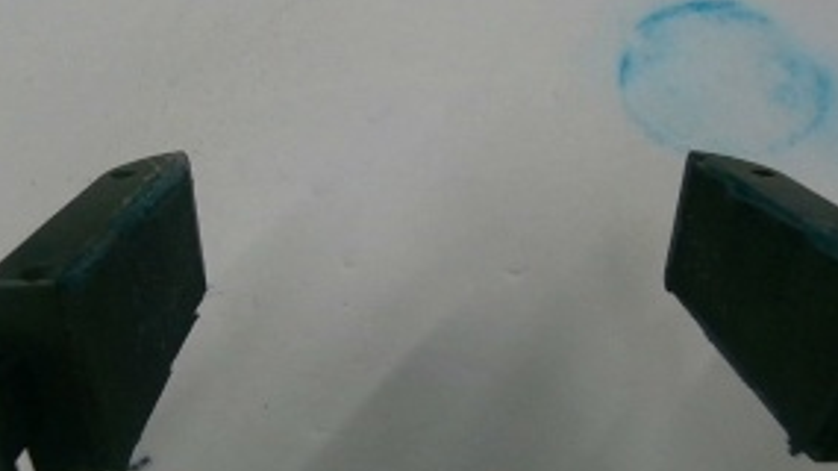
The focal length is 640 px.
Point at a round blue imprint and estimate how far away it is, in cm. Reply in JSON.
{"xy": [724, 92], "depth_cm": 14.8}
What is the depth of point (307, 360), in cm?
13.4
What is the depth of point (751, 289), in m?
0.084
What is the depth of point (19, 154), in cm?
17.8
